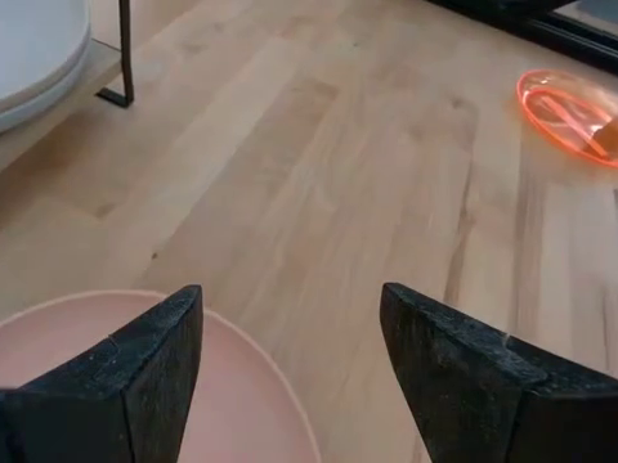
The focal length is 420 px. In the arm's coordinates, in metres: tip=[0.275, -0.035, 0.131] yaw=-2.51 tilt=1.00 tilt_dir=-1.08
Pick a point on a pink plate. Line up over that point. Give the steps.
Pink plate: at (247, 426)
Going straight down, the gripper lands at: (219, 424)
Error right in the picture ~ 0.015 m
Error up in the picture ~ 0.000 m
Picture right, in the arm's axes = (cos(yaw), sin(yaw)) = (cos(-2.51), sin(-2.51)) = (-0.807, -0.590)
Picture up, in the arm's axes = (-sin(yaw), cos(yaw)) = (0.590, -0.807)
Move = error right * picture right + error up * picture up = 0.015 * (-0.807, -0.590) + 0.000 * (0.590, -0.807) = (-0.012, -0.009) m
Goal = tip + move = (0.275, -0.035) + (-0.012, -0.009) = (0.263, -0.044) m
Distance to move = sqrt((-0.012)**2 + (-0.009)**2) = 0.015 m
Already lined up (within 0.02 m)? 0.015 < 0.02, so yes
